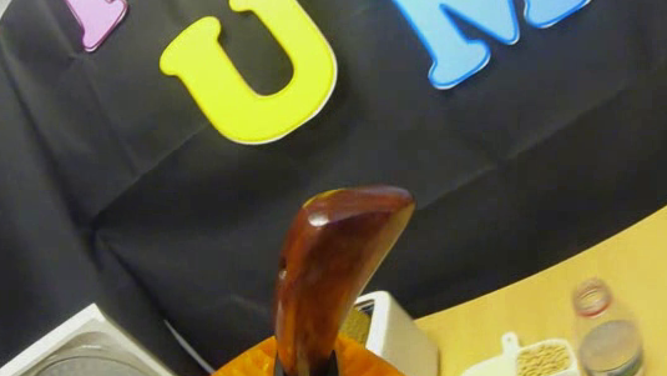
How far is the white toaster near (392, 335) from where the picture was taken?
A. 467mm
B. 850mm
A
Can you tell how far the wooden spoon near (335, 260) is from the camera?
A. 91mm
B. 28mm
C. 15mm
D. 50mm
A
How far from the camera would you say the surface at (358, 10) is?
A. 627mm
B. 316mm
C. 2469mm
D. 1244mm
A
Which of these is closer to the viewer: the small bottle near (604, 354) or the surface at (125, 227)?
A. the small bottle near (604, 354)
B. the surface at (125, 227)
A
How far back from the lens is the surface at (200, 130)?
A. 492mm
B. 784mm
B
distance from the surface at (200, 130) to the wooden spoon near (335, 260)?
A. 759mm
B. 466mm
A
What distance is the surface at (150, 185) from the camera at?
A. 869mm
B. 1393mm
A
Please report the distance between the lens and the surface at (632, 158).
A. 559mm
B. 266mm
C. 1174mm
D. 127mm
A
